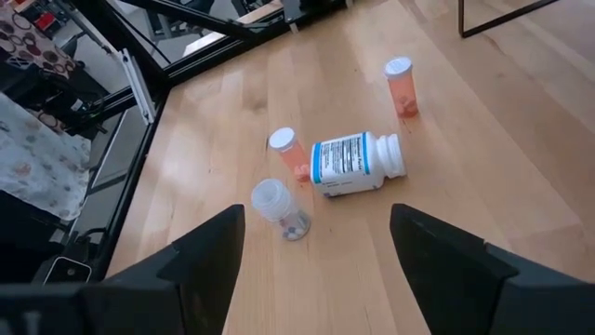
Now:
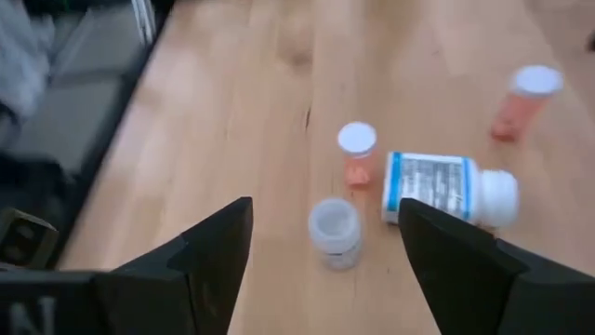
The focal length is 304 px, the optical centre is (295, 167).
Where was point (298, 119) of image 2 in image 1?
[260, 145]
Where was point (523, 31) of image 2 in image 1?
[417, 37]
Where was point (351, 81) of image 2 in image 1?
[296, 108]
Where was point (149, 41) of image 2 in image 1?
[151, 123]
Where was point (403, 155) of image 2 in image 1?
[322, 143]
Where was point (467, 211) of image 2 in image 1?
[366, 167]
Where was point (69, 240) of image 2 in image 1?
[103, 276]
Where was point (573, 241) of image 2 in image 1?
[461, 171]
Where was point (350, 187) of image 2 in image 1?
[299, 181]
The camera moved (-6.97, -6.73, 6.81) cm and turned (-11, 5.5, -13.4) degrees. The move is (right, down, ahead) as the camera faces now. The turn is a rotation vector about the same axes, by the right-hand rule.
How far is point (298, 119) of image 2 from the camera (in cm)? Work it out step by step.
Same point in image 1: (260, 145)
Lens distortion: small
Corrected for the turn = (260, 145) rotated by (11, -5.5, 13.4) degrees = (242, 73)
Parallax in x = 242 − 298 = -56 px
Pixels from centre = 242 − 295 = -53 px
Depth = (focal length × move right − pixels from centre × move ahead) ÷ parallax = (304 × (-6.97) − (-53) × 6.81) ÷ (-56) = (-2118.88 − (-360.93)) ÷ (-56) = -1757.95 ÷ (-56) = 31.4 cm
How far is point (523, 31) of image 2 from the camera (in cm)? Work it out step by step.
Same point in image 1: (417, 37)
Lens distortion: small
Corrected for the turn = (417, 37) rotated by (11, -5.5, 13.4) degrees = (429, 0)
Parallax in x = 429 − 523 = -94 px
Pixels from centre = 429 − 295 = 134 px
Depth = (focal length × move right − pixels from centre × move ahead) ÷ parallax = (304 × (-6.97) − 134 × 6.81) ÷ (-94) = (-2118.88 − 912.54) ÷ (-94) = -3031.42 ÷ (-94) = 32.2 cm
